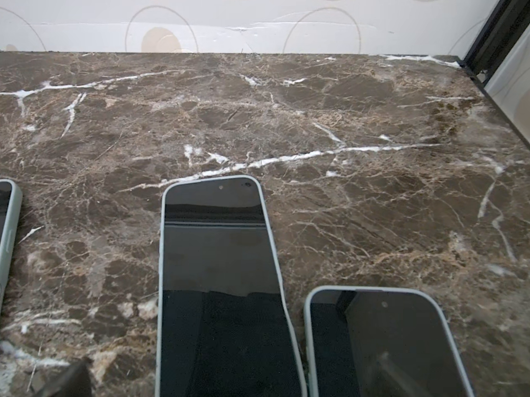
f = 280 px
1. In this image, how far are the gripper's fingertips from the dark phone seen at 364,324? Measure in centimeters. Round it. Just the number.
9
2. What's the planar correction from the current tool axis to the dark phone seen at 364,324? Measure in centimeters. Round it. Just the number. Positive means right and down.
7, 3
